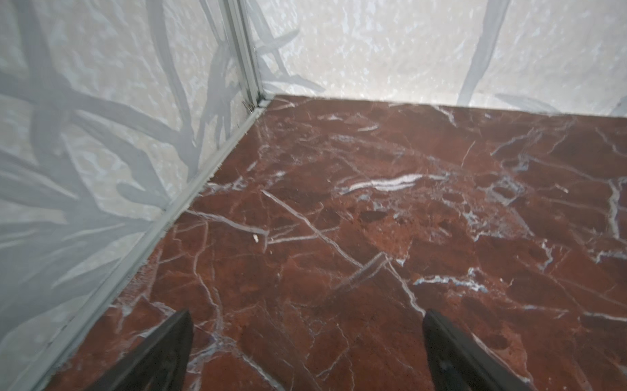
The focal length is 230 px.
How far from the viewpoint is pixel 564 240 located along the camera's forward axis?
0.679 ft

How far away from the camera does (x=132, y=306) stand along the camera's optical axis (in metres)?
0.192

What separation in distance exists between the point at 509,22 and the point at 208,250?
46.9 centimetres

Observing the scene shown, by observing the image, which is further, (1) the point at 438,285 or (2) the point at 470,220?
(2) the point at 470,220

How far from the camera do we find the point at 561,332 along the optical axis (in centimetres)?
16.3

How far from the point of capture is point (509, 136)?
0.307m

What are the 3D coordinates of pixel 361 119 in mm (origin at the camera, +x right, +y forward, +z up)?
(75, 358, 111)

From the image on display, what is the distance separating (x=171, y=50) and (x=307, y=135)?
211 mm

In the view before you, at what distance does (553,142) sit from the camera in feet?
0.961

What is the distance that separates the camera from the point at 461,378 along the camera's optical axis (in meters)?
0.073

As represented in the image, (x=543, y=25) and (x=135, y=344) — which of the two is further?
(x=543, y=25)

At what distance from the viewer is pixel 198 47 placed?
13.53 inches

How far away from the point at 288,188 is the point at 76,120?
0.219 metres

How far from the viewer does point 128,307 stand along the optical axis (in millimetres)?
192

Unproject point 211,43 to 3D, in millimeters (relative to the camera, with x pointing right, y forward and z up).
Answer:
(-166, 365, 231)

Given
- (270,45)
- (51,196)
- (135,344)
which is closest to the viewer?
(135,344)

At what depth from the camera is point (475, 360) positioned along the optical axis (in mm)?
68

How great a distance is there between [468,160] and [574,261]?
0.129 meters

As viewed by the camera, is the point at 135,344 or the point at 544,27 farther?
the point at 544,27

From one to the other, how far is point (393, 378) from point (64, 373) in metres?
0.235

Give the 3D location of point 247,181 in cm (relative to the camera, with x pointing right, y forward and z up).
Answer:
(-8.2, 28.4, 1.6)

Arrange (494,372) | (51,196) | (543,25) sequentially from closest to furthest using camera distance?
(494,372) < (51,196) < (543,25)

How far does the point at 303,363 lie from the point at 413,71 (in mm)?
416
